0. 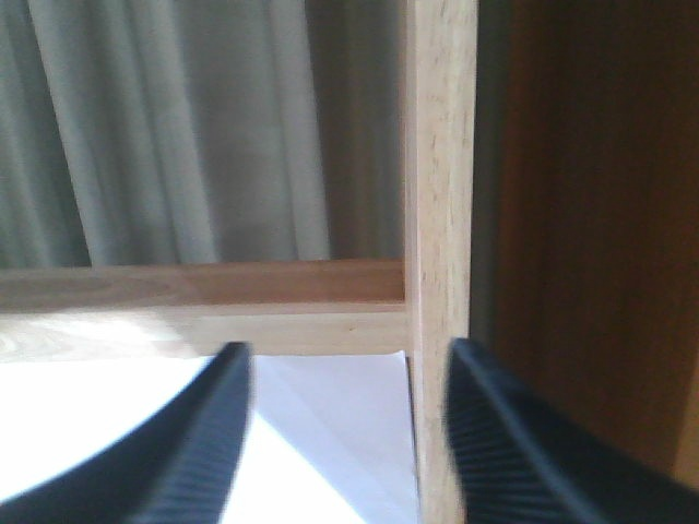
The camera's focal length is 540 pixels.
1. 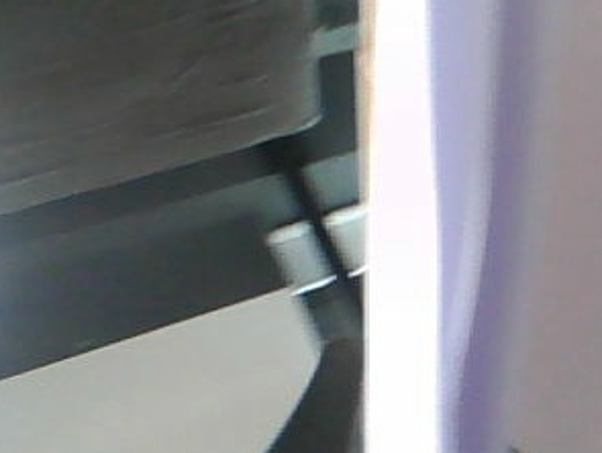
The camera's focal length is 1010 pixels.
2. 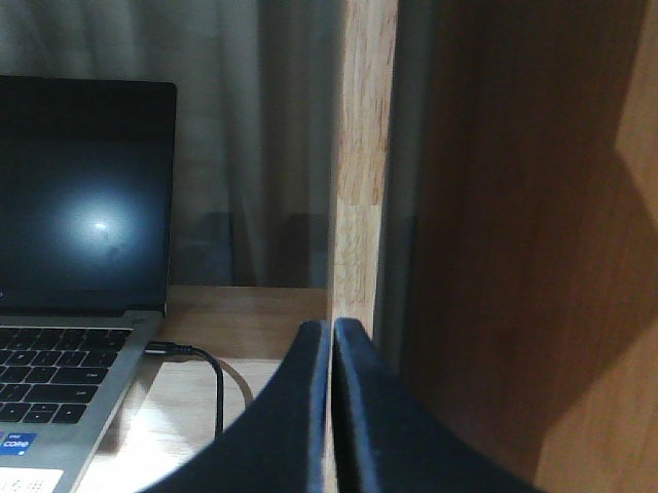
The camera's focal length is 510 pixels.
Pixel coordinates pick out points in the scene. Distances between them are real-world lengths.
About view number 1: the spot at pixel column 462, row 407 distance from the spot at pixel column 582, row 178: 19 cm
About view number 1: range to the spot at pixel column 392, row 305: 13 cm
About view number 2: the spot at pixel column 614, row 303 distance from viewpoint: 31 cm
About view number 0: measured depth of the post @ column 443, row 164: 17 cm
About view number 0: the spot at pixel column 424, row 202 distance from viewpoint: 17 cm
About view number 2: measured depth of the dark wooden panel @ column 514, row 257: 43 cm
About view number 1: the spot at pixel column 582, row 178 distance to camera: 29 cm
